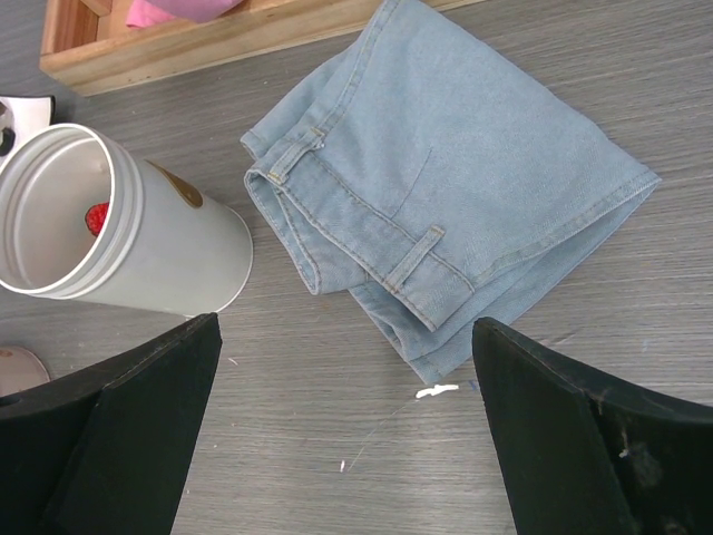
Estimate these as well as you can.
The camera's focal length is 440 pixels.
The spot at pixel (373, 114) has a depth from the camera of 34.6 cm.
The spot at pixel (371, 463) has a depth from the camera of 32.2 cm.
The spot at pixel (462, 55) has a depth from the camera of 32.8 cm.
The spot at pixel (379, 300) has a depth from the camera of 32.4 cm.
The spot at pixel (120, 112) has a depth from the camera of 46.3 cm.
